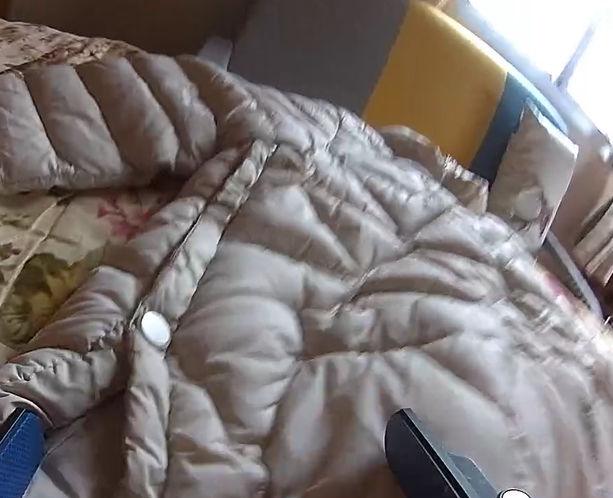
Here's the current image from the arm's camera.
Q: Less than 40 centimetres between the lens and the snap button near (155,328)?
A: Yes.
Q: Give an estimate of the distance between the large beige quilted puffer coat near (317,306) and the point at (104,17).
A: About 139.1 centimetres.
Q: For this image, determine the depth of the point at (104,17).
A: About 112.6 centimetres.
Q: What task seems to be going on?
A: Handling a jacket, perhaps folding it
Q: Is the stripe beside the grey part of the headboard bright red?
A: No, the stripe next to the grey part is yellow.
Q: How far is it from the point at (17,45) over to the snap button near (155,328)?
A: About 45.2 centimetres.
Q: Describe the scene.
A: A shiny beige quilted jacket is spread out over a floral-patterned cover. Behind it is a padded panel in grey, yellow and dark blue, with bright light coming from the upper right. Two dark gripper tips show at the bottom edge.
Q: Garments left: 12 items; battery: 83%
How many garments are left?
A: 12 items
